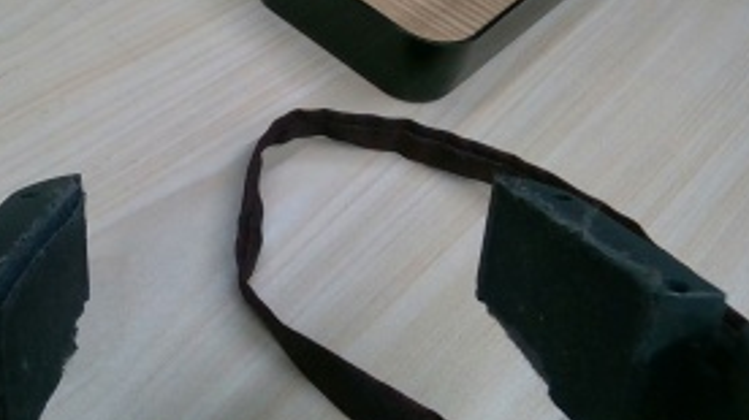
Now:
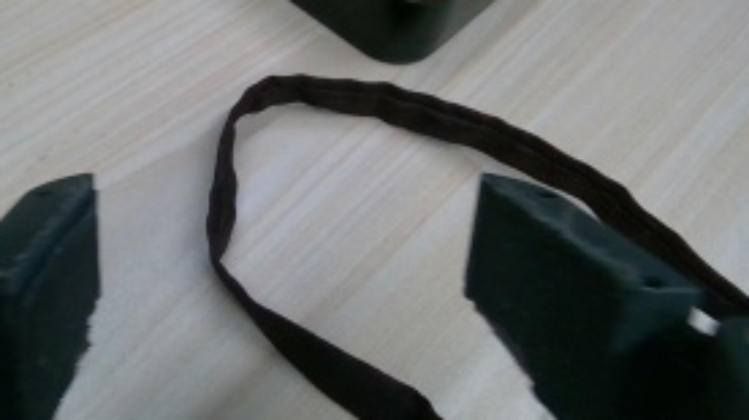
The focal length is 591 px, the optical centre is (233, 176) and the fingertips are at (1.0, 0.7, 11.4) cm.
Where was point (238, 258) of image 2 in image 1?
[264, 282]
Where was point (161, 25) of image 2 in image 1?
[190, 59]
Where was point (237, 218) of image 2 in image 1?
[263, 243]
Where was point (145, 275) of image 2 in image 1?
[173, 296]
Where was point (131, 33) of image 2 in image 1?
[161, 65]
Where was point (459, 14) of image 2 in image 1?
[475, 57]
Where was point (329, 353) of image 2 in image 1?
[353, 375]
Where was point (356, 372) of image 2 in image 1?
[379, 394]
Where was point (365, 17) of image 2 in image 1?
[384, 57]
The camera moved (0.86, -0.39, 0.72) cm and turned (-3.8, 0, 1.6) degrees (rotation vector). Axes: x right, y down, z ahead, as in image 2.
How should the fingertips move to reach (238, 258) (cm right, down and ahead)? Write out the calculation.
Match in image 1: (264, 282)
Lens distortion: small
Corrected for the turn = (264, 282) rotated by (3.8, 0, -1.6) degrees = (266, 241)
Disparity in x = 266 − 238 = 28 px
Pixels from centre = 266 − 233 = 33 px
Depth = (focal length × move right − pixels from centre × move ahead) / disparity = (591 × 0.86 − 33 × 0.72) / 28 = (508.26 − 23.76) / 28 = 484.5 / 28 = 17.3 cm
Right of the camera = (x − centre x) × depth / focal length = (238 − 233) × 17.3 / 591 = 0.1 cm
Down from the camera = (y − centre y) × depth / focal length = (258 − 176) × 17.3 / 591 = 2.4 cm
Offset = (right, down, depth) − fingertips = (0.1, 2.4, 17.3) − (1.0, 0.7, 11.4) = (-0.9, 1.7, 5.9) cm
Is that point where the fingertips would close? no
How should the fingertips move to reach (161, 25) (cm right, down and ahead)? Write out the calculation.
Match in image 1: (190, 59)
Lens distortion: small
Corrected for the turn = (190, 59) rotated by (3.8, 0, -1.6) degrees = (185, 19)
Disparity in x = 185 − 161 = 24 px
Pixels from centre = 185 − 233 = -48 px
Depth = (focal length × move right − pixels from centre × move ahead) / disparity = (591 × 0.86 − (-48) × 0.72) / 24 = (508.26 − (-34.56)) / 24 = 542.82 / 24 = 22.6 cm
Right of the camera = (x − centre x) × depth / focal length = (161 − 233) × 22.6 / 591 = -2.8 cm
Down from the camera = (y − centre y) × depth / focal length = (25 − 176) × 22.6 / 591 = -5.8 cm
Offset = (right, down, depth) − fingertips = (-2.8, -5.8, 22.6) − (1.0, 0.7, 11.4) = (-3.8, -6.5, 11.2) cm
Is that point where the fingertips would close? no
